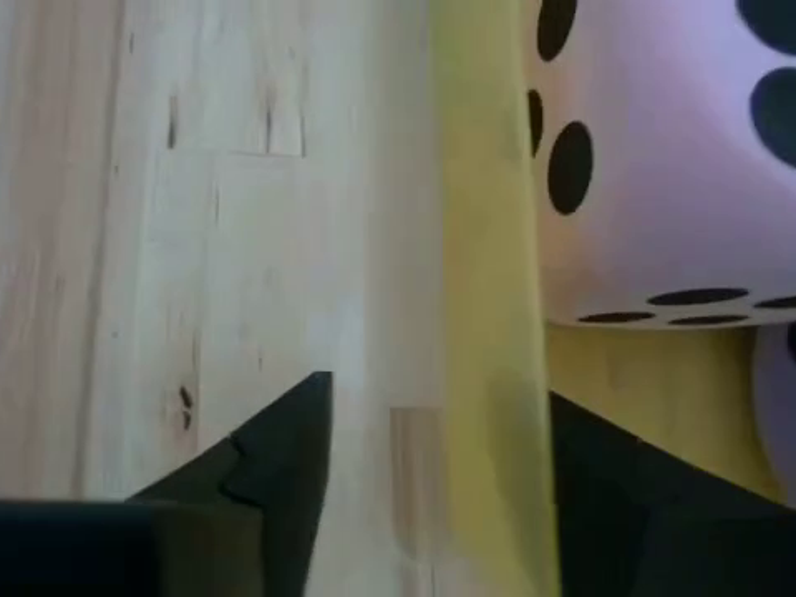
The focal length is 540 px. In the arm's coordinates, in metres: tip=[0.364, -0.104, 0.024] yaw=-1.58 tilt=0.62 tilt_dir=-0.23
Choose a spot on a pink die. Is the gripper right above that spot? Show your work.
Pink die: pixel (712, 108)
Going straight down, the gripper lands at: (384, 401)
Gap right in the image: about 0.039 m
Gap up in the image: about 0.042 m
Image right, in the arm's axes = (cos(yaw), sin(yaw)) = (cos(-1.58), sin(-1.58)) = (-0.009, -1.000)
Image up, in the arm's axes = (-sin(yaw), cos(yaw)) = (1.000, -0.009)
Move = gap right * image right + gap up * image up = 0.039 * (-0.009, -1.000) + 0.042 * (1.000, -0.009) = (0.042, -0.039) m
New position = tip + move = (0.364, -0.104) + (0.042, -0.039) = (0.406, -0.143) m
Length of the move = sqrt(0.042^2 + (-0.039)^2) = 0.057 m
Lined up (within 0.02 m)? 0.057 >= 0.02, so no
